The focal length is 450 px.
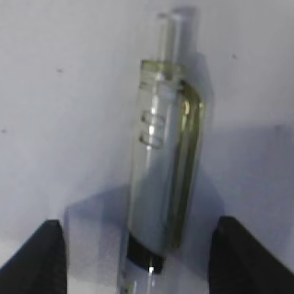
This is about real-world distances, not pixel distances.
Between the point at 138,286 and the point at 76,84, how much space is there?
0.176ft

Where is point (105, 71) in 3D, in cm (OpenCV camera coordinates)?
(-1.0, -1.9, 11.1)

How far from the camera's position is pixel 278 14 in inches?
4.13

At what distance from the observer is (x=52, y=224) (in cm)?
11.2

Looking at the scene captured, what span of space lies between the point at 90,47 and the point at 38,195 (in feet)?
0.138

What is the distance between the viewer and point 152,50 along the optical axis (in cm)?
10.8

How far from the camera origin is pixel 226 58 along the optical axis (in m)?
0.108

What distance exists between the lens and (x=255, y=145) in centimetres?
11.3

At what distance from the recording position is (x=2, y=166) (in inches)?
4.72

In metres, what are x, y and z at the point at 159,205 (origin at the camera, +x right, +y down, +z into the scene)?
(0.003, 0.014, 0.111)

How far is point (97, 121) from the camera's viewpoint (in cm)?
11.4

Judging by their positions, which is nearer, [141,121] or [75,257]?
[141,121]

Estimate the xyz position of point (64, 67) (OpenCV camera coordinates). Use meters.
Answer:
(-0.020, -0.020, 0.111)

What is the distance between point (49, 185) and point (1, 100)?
0.083 feet

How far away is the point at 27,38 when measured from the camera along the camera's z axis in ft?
0.362

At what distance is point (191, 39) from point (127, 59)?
0.053 ft

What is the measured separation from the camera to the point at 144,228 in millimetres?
111

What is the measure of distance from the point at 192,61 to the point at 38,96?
0.130 ft

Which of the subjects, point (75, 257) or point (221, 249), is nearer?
point (221, 249)

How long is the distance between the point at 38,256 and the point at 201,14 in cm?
6.6
